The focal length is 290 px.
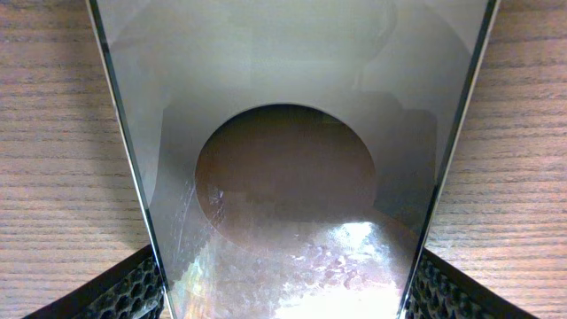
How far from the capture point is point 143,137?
7.1 centimetres

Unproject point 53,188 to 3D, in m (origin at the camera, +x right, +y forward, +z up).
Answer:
(-0.069, 0.084, -0.008)

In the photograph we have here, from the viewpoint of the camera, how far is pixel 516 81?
0.069m

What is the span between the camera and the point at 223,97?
6.5 centimetres

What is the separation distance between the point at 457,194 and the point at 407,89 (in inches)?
1.55

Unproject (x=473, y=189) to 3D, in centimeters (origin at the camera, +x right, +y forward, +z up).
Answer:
(5.4, 8.3, -0.8)

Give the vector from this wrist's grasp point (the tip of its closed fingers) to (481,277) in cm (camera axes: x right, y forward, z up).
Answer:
(6.9, 0.4, -0.8)

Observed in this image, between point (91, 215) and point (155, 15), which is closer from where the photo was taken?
point (155, 15)

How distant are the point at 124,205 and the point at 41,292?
5.7 centimetres

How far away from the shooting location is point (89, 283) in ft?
0.219

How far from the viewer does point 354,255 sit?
0.275 feet

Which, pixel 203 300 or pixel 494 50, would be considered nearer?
pixel 494 50

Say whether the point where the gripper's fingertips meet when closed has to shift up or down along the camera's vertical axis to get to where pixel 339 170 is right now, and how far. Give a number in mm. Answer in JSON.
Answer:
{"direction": "up", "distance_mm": 31}

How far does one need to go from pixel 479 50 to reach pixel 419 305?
0.073 m

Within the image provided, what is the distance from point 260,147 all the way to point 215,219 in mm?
25

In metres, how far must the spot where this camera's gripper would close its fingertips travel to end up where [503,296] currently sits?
0.083

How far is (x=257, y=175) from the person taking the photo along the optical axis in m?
0.074

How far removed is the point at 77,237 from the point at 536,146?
0.139 metres

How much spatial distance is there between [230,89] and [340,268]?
0.198 feet

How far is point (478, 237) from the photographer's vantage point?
0.091m

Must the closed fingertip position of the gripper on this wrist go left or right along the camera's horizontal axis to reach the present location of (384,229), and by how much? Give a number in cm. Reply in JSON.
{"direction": "right", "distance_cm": 2.9}

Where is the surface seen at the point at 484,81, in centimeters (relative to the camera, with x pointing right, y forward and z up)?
(4.8, 6.9, 1.9)

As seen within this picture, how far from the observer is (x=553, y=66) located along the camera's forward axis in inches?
2.64

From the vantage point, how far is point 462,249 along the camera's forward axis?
0.307 ft
